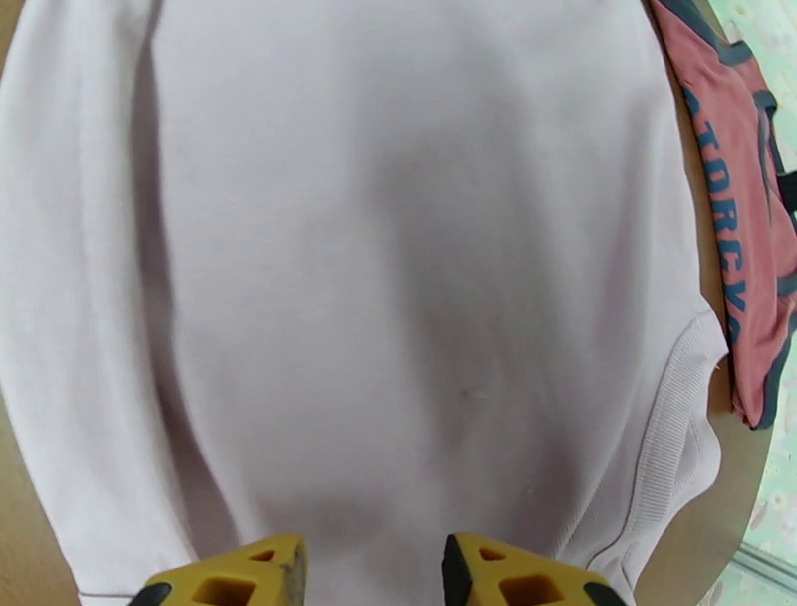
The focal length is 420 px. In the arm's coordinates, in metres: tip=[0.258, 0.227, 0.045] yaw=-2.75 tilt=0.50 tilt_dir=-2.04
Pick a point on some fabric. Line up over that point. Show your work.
Fabric: pixel (350, 276)
Going straight down, the gripper lands at: (353, 481)
Offset right in the image: about 0.001 m
Offset up in the image: about 0.059 m
Image right, in the arm's axes = (cos(yaw), sin(yaw)) = (cos(-2.75), sin(-2.75)) = (-0.924, -0.382)
Image up, in the arm's axes = (-sin(yaw), cos(yaw)) = (0.382, -0.924)
Move = offset right * image right + offset up * image up = 0.001 * (-0.924, -0.382) + 0.059 * (0.382, -0.924) = (0.022, -0.055) m
Goal = tip + move = (0.258, 0.227) + (0.022, -0.055) = (0.280, 0.172) m
Length of the move = sqrt(0.022^2 + (-0.055)^2) = 0.059 m
Lined up to begin with (within 0.02 m)? 0.059 >= 0.02, so no
